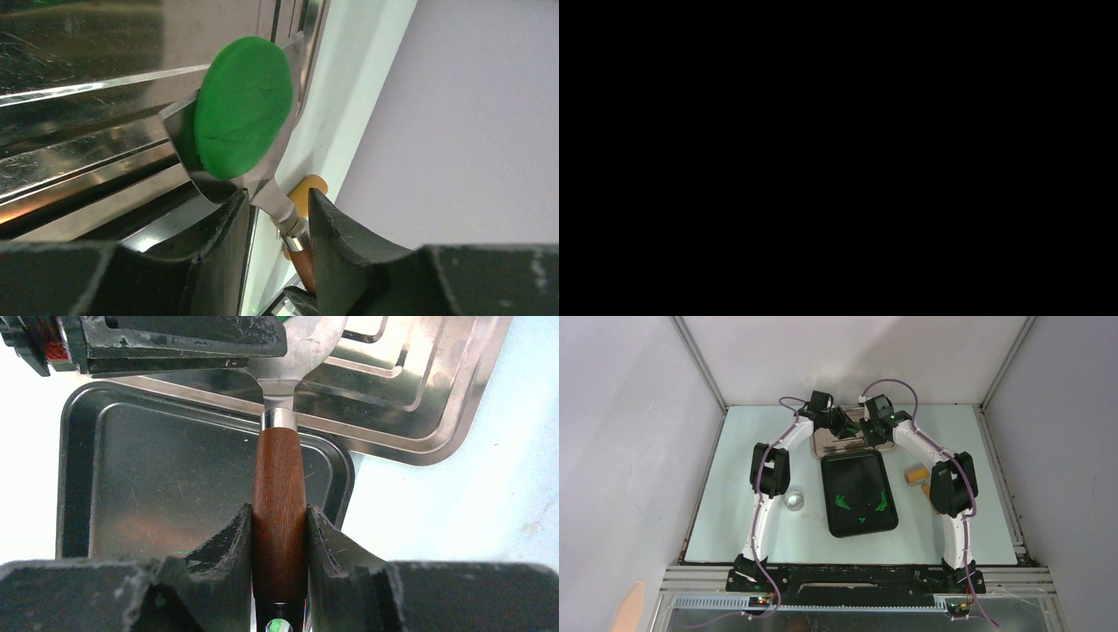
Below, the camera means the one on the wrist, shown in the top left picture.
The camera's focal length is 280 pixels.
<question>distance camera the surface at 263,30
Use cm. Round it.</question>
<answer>21 cm</answer>
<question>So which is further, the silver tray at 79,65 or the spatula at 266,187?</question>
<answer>The spatula</answer>
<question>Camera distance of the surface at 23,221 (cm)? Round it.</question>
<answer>14 cm</answer>
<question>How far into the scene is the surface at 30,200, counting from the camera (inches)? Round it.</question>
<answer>5 in</answer>
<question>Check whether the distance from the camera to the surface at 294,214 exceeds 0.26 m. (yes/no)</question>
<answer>No</answer>
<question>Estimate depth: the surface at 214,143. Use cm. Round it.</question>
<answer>11 cm</answer>
